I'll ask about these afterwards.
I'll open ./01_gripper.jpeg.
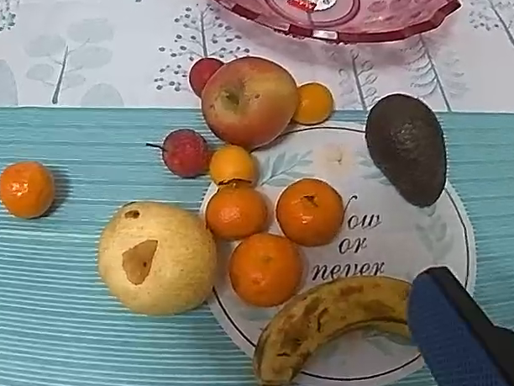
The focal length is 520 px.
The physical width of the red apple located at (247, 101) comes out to 6.6 centimetres.
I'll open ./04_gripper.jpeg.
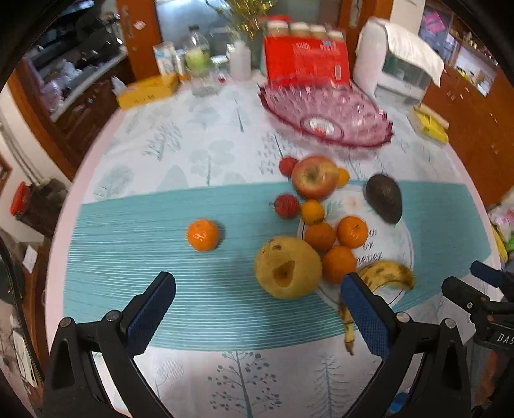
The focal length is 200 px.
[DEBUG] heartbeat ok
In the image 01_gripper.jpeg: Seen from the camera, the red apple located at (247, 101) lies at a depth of 34.4 centimetres.
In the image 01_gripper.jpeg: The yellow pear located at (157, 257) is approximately 7.0 centimetres in width.
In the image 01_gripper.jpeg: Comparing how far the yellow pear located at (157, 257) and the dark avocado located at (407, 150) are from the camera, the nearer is the yellow pear.
